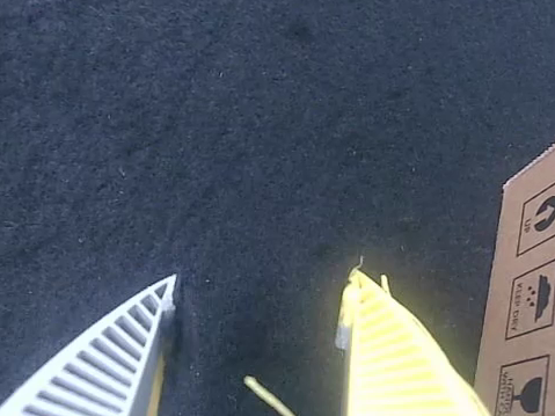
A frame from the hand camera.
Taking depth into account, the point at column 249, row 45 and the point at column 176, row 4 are 3.8 cm apart.
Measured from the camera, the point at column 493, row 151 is 23.6 cm away.
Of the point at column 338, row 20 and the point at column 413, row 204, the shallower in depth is the point at column 413, row 204.
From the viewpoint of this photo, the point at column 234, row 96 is 21.8 cm away.
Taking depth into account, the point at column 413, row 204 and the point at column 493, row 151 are 5.0 cm apart.
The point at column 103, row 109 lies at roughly 20.2 cm from the camera.
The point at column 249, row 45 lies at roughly 23.1 cm from the camera.
